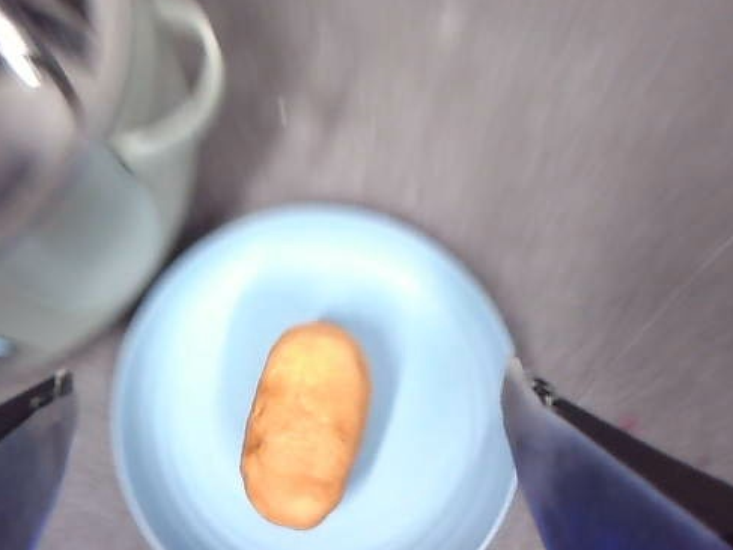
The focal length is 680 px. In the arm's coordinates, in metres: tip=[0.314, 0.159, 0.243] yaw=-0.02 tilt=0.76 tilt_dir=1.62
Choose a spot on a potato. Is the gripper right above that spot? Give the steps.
Potato: at (306, 421)
Where the gripper would land: (314, 469)
Gap right in the picture ≈ -0.002 m
Gap up in the picture ≈ 0.020 m
Picture right, in the arm's axes = (cos(yaw), sin(yaw)) = (cos(-0.02), sin(-0.02)) = (1.000, -0.020)
Picture up, in the arm's axes = (-sin(yaw), cos(yaw)) = (0.020, 1.000)
Move = gap right · picture right + gap up · picture up = -0.002 · (1.000, -0.020) + 0.020 · (0.020, 1.000) = (-0.002, 0.020) m
Goal = tip + move = (0.314, 0.159) + (-0.002, 0.020) = (0.312, 0.179) m
Length of the move = √((-0.002)² + 0.020²) = 0.02010 m
Lined up (within 0.02 m)? 0.02010 ≥ 0.02, so no
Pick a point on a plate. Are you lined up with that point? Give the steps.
Plate: at (446, 351)
Where the gripper would land: (314, 469)
Gap right in the picture ≈ 0.069 m
Gap up in the picture ≈ 0.063 m
Picture right, in the arm's axes = (cos(yaw), sin(yaw)) = (cos(-0.02), sin(-0.02)) = (1.000, -0.020)
Picture up, in the arm's axes = (-sin(yaw), cos(yaw)) = (0.020, 1.000)
Move = gap right · picture right + gap up · picture up = 0.069 · (1.000, -0.020) + 0.063 · (0.020, 1.000) = (0.070, 0.062) m
Goal = tip + move = (0.314, 0.159) + (0.070, 0.062) = (0.384, 0.221) m
Length of the move = √(0.070² + 0.062²) = 0.094 m
Lined up (within 0.02 m)? 0.094 ≥ 0.02, so no
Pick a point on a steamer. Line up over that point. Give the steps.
Steamer: at (101, 246)
Where the gripper would land: (314, 469)
Gap right in the picture ≈ -0.093 m
Gap up in the picture ≈ 0.091 m
Picture right, in the arm's axes = (cos(yaw), sin(yaw)) = (cos(-0.02), sin(-0.02)) = (1.000, -0.020)
Picture up, in the arm's axes = (-sin(yaw), cos(yaw)) = (0.020, 1.000)
Move = gap right · picture right + gap up · picture up = -0.093 · (1.000, -0.020) + 0.091 · (0.020, 1.000) = (-0.091, 0.093) m
Goal = tip + move = (0.314, 0.159) + (-0.091, 0.093) = (0.223, 0.252) m
Length of the move = √((-0.091)² + 0.093²) = 0.130 m
Lined up to begin with (within 0.02 m)? 0.130 ≥ 0.02, so no
